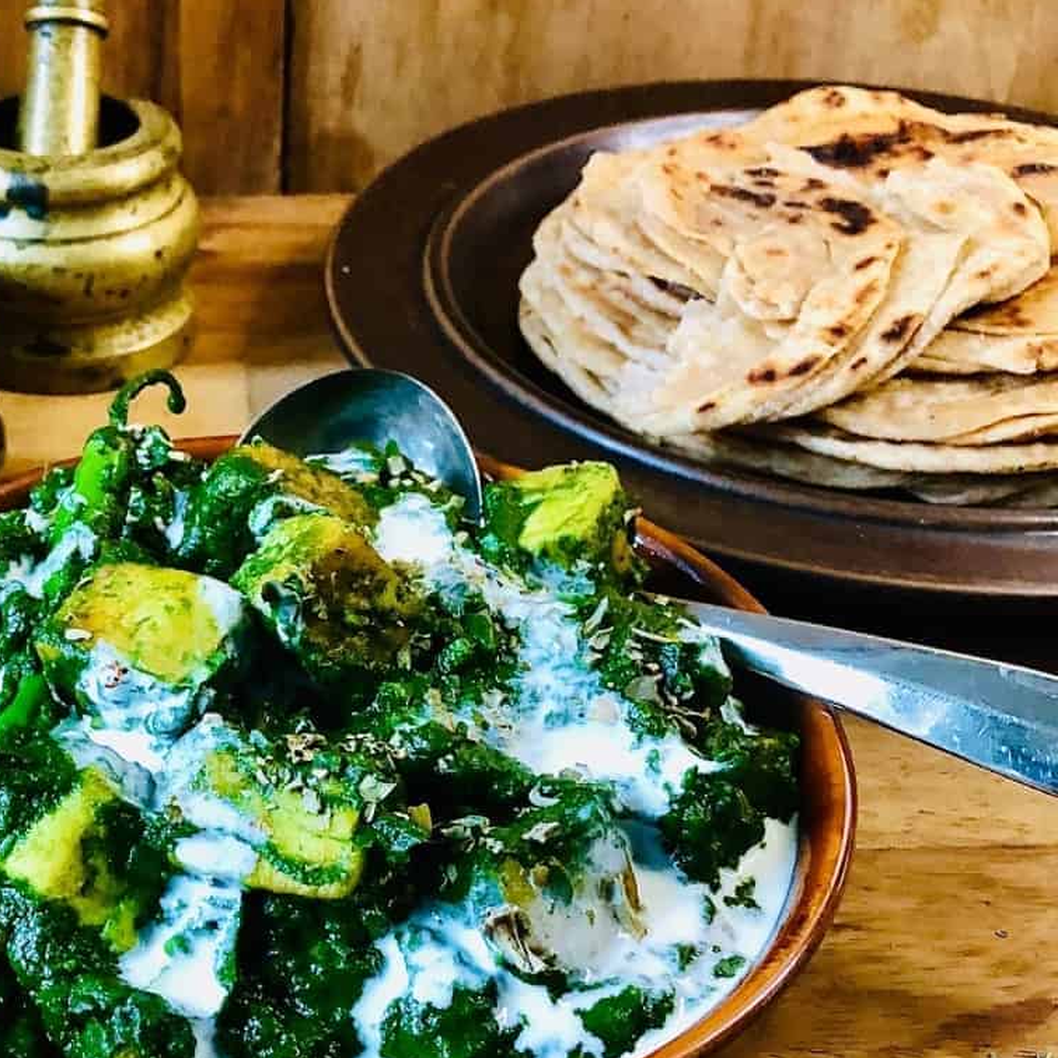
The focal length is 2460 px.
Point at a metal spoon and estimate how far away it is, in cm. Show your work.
Location: (374, 425)
Edge pixels: (276, 401), (472, 451)
Apparent span = sqrt((472 - 276)^2 + (451 - 401)^2) = 202 px
Real span: about 4.6 cm
Depth = focal length * real span / apparent span = 2460 * 4.6 / 202 = 56.0 cm
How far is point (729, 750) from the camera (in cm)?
44.6
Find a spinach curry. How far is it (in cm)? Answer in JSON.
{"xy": [293, 791], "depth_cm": 42.1}
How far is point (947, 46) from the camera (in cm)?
79.9
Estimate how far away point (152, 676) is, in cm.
43.6
